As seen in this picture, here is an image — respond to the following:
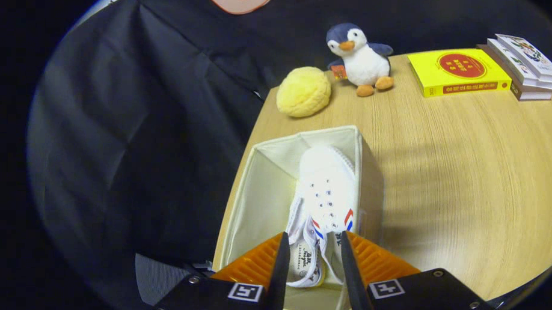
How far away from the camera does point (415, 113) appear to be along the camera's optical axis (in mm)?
347

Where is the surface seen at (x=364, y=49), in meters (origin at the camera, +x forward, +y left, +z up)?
(0.382, -0.202, 0.301)

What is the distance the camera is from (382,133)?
0.379m

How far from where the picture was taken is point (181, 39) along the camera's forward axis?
2.440ft

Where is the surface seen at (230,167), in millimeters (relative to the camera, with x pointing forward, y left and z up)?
(1098, 259, -79)

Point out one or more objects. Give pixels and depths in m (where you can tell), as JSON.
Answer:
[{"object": "toy penguin", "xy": [358, 58], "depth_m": 0.402}, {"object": "yellow book", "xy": [457, 72], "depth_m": 0.275}, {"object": "yellow plush ball", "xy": [303, 91], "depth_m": 0.482}, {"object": "open cream fabric storage box", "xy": [257, 196], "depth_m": 0.325}, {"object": "white canvas shoe", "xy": [328, 184]}]

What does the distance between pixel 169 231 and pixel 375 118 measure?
38.62 inches

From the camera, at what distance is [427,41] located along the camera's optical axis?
0.398 m

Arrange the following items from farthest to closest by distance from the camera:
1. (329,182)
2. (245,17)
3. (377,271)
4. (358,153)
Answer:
(245,17) > (329,182) > (358,153) > (377,271)

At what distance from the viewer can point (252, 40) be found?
2.415 ft

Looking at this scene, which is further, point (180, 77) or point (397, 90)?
point (180, 77)

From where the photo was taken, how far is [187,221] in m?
0.858

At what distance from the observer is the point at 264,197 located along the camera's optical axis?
33.8cm

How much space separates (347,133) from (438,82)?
0.314 m

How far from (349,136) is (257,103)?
908 millimetres

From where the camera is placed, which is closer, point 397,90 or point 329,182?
point 329,182

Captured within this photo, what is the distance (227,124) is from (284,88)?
1.827 ft

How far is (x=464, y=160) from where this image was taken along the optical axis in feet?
0.770
